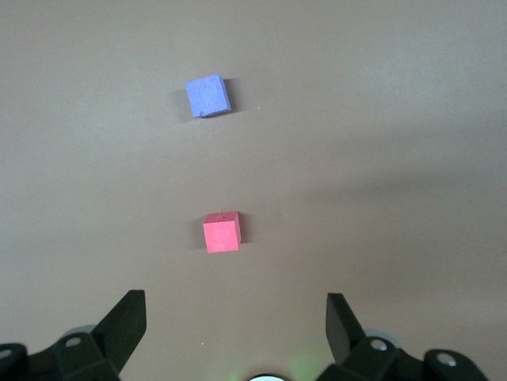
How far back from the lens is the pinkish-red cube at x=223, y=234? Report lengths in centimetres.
57 cm

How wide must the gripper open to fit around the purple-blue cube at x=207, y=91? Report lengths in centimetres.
6 cm

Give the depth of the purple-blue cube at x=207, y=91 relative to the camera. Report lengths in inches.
20 in

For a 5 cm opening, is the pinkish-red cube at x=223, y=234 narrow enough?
No

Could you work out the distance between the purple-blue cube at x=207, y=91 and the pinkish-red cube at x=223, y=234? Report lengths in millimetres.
255 mm

